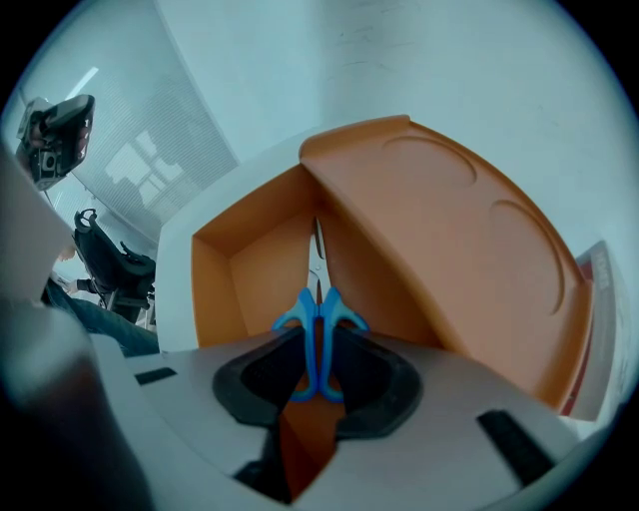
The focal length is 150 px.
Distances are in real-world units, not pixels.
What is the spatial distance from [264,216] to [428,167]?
15.5 centimetres

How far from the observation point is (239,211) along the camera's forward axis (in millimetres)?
133

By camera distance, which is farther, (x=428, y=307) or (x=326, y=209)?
(x=326, y=209)

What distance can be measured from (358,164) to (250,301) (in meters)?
0.154

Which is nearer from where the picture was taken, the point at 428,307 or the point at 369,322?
the point at 428,307

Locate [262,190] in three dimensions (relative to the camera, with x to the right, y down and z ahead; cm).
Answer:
(-5.5, -6.2, 13.2)

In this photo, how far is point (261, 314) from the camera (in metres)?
0.128

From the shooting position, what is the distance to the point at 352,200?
0.278 feet

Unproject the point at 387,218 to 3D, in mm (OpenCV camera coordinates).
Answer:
(36, -19, 74)

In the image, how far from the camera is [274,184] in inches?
5.26

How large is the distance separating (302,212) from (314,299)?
0.334ft

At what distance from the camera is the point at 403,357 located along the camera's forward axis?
56 mm

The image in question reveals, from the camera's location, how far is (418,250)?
6.3 centimetres

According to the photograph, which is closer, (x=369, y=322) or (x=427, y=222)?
(x=427, y=222)

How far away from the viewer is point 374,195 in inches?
3.28

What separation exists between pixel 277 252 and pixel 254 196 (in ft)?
0.198

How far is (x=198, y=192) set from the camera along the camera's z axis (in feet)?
1.189

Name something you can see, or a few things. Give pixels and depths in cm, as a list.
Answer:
- open orange container (244, 285): 14.4 cm
